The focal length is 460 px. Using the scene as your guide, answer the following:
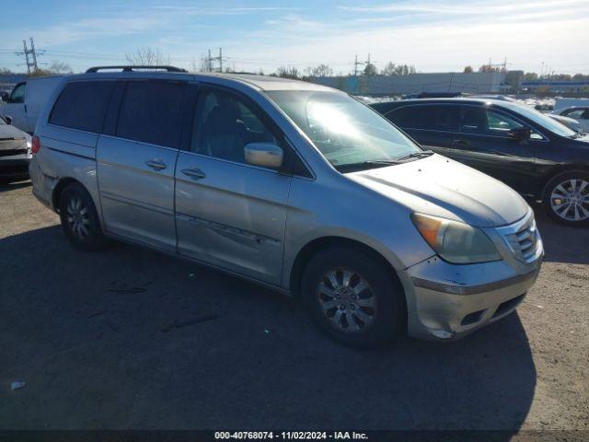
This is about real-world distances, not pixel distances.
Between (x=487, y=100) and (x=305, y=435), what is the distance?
648cm

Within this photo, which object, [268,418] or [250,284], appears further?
[250,284]

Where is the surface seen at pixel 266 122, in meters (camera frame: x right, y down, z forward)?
(-0.22, -0.78, 3.64)

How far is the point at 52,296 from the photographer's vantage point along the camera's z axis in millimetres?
4184

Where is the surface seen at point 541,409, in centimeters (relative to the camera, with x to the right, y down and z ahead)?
(149, 114, 278)

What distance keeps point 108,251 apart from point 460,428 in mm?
4138

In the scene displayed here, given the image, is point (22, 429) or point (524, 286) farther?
point (524, 286)

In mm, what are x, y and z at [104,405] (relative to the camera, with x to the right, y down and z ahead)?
(-1133, 1100, 2746)

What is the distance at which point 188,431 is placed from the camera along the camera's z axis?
2.56m

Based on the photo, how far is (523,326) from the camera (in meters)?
3.76

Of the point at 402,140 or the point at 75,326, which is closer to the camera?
the point at 75,326

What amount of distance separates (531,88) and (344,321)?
281 feet

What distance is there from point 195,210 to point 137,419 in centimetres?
178

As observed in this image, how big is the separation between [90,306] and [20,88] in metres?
13.5

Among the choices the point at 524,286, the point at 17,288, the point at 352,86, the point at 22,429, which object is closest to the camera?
the point at 22,429

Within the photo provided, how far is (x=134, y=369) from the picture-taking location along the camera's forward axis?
3098mm

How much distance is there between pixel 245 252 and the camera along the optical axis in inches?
147

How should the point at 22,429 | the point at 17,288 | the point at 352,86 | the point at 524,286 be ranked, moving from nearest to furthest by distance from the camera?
the point at 22,429
the point at 524,286
the point at 17,288
the point at 352,86

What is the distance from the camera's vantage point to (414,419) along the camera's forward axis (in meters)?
2.68

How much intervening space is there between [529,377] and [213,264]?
2547mm

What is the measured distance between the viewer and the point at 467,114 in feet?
24.1

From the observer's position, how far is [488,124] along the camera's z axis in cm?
715

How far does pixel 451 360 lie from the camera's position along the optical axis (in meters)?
3.29
